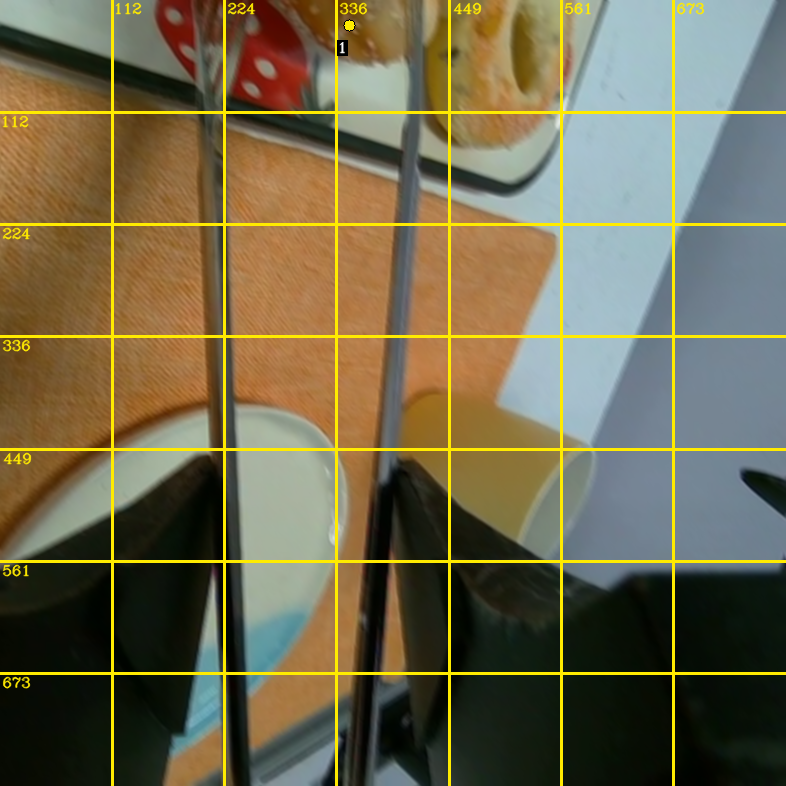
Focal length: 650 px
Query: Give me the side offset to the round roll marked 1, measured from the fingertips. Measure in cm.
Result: 1.1 cm to the right
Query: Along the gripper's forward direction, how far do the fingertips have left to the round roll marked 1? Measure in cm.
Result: 14.4 cm
